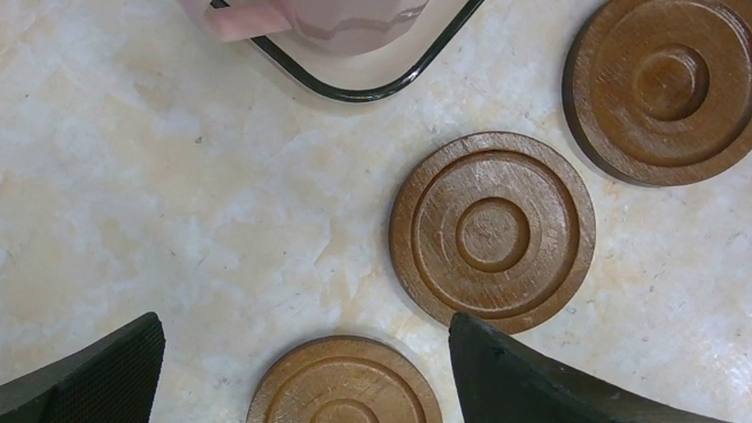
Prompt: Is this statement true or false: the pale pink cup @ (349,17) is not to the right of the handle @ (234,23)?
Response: false

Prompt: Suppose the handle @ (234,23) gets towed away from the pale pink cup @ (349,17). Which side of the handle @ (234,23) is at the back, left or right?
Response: right

